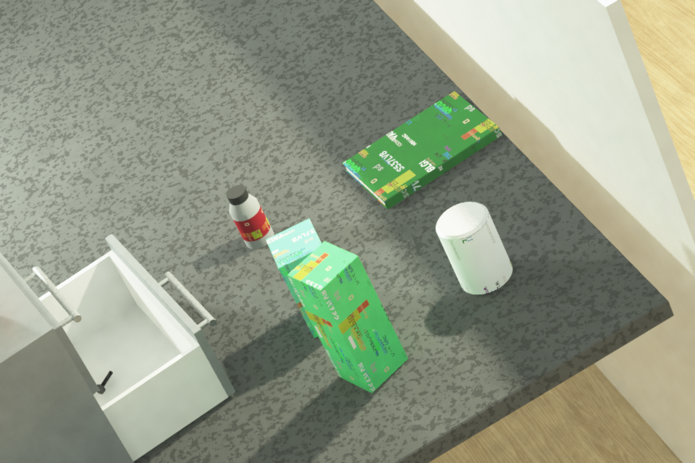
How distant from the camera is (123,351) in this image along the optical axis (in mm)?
3500

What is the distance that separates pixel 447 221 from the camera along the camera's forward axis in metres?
3.279

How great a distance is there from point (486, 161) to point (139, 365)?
57.6 cm

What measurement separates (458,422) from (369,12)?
1011mm

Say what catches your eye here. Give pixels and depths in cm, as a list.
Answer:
- can (474, 248): 325.9 cm
- box (347, 316): 317.9 cm

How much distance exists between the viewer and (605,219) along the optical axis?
3.540m

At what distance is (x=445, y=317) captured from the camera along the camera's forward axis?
10.850 ft

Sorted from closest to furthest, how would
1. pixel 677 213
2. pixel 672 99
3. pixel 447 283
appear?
pixel 677 213 < pixel 447 283 < pixel 672 99

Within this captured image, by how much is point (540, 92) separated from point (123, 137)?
30.71 inches

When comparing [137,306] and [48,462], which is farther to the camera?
[137,306]

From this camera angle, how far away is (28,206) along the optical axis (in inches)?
153.12

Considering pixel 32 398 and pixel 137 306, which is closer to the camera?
pixel 32 398

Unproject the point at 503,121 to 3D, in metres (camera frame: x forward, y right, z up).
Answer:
(3.839, 0.243, 0.172)

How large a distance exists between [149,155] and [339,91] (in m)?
0.320

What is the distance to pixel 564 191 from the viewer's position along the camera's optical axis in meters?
3.701

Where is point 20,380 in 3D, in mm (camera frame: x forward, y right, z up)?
(3162, -420, -192)

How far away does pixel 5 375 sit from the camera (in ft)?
10.330

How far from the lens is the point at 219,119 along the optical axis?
3.876m
